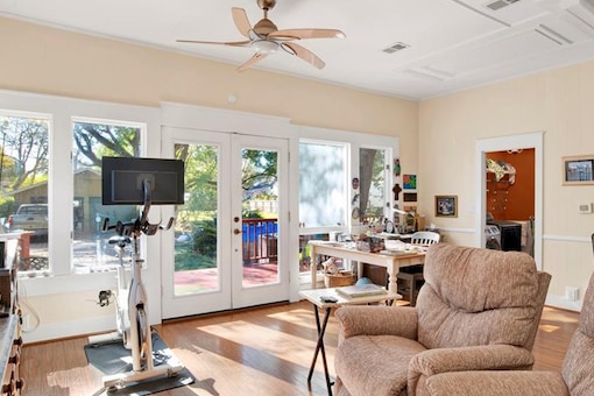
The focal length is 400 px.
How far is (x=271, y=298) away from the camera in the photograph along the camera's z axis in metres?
4.93

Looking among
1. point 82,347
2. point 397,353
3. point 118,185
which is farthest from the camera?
point 82,347

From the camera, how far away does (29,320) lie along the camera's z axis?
370 cm

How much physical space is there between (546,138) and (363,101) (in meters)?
2.41

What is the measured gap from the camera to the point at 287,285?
5036 millimetres

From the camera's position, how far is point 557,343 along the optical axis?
11.3ft

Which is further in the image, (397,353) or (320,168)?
(320,168)

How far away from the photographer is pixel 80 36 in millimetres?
3917

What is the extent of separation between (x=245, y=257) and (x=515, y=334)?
11.0 feet

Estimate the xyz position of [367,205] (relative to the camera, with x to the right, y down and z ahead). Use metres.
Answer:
(1.05, 0.11, 5.90)

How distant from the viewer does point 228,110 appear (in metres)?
4.64

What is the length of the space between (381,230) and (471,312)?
3.65 meters

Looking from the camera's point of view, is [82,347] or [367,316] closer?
[367,316]

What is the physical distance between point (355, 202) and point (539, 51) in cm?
284

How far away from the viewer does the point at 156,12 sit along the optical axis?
137 inches

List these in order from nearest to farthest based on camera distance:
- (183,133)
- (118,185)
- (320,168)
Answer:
(118,185) → (183,133) → (320,168)

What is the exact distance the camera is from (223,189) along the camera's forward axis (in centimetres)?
461

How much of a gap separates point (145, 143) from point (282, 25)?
181 centimetres

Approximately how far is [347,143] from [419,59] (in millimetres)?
1528

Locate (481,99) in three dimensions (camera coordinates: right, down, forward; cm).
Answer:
(253, -135, 538)

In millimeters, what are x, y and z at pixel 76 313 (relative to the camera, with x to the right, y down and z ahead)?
(-2047, 1084, 3900)

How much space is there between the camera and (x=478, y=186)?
5412 mm

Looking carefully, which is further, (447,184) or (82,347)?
(447,184)
